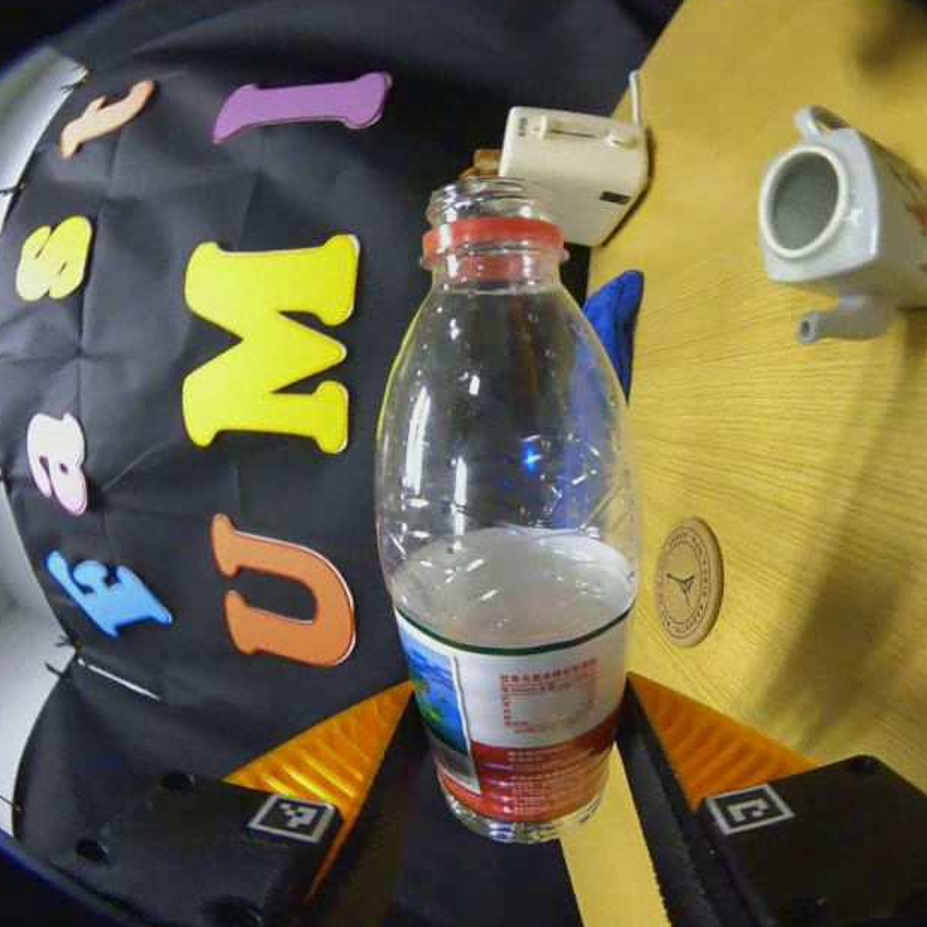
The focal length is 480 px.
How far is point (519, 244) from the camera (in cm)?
8.7
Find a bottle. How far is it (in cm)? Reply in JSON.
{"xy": [510, 536], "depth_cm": 8.9}
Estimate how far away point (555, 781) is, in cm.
10.4
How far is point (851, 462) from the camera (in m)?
0.163
